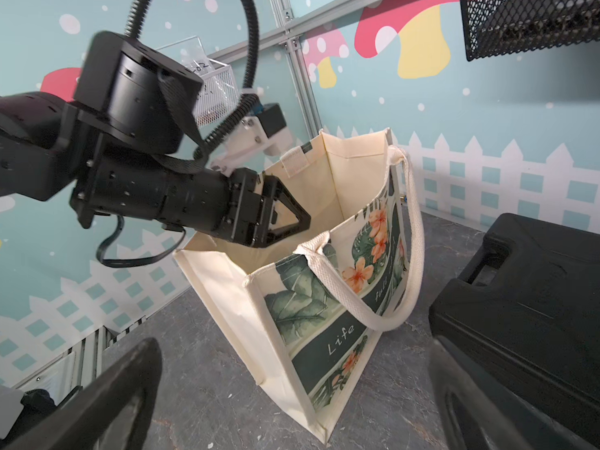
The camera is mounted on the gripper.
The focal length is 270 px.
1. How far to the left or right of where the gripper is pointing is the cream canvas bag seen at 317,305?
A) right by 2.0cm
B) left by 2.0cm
A
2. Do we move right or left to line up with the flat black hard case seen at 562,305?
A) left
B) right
B
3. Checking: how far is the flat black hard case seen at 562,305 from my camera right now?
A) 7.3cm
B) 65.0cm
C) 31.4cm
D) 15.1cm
C
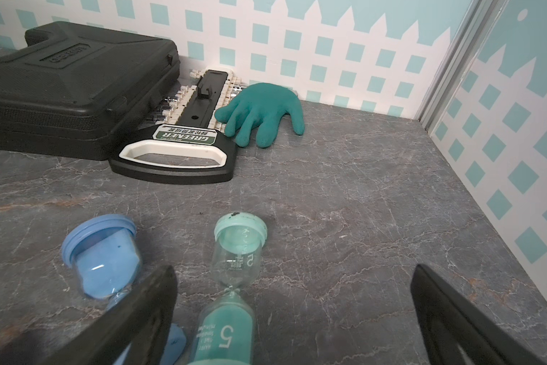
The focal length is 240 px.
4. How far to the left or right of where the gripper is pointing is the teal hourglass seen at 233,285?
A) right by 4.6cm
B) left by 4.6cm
B
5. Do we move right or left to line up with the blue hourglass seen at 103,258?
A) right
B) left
B
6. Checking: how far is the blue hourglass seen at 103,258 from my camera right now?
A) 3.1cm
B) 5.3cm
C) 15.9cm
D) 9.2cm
C
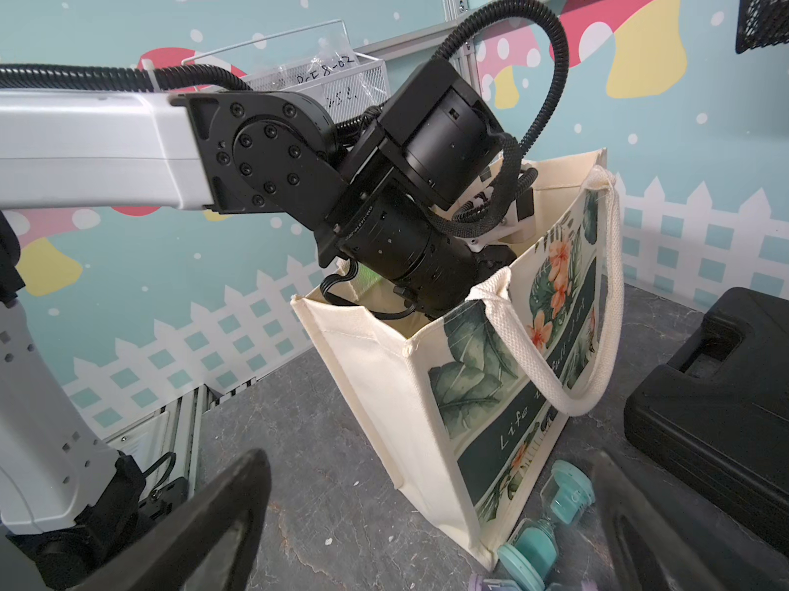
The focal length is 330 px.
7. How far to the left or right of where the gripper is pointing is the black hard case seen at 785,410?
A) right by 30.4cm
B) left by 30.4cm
A
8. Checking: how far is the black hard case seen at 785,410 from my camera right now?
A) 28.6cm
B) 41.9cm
A
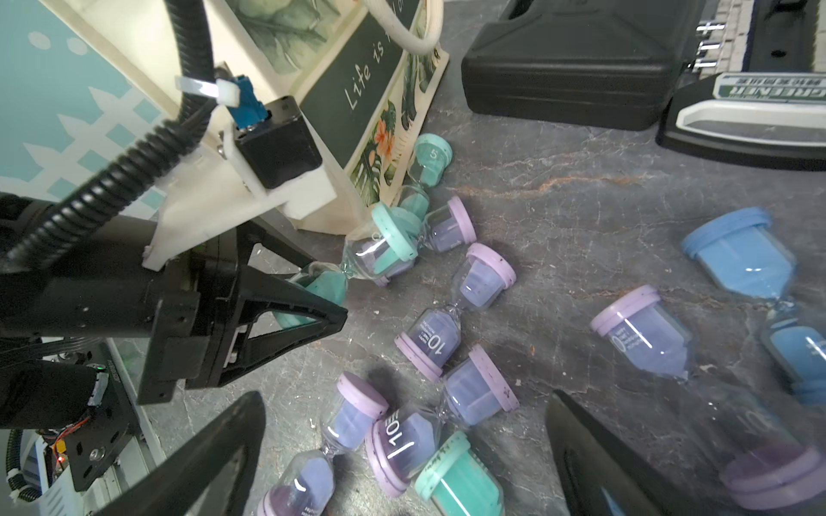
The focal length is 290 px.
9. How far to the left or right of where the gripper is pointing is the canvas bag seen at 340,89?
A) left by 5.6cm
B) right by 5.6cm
A
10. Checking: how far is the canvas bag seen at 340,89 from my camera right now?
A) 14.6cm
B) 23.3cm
B
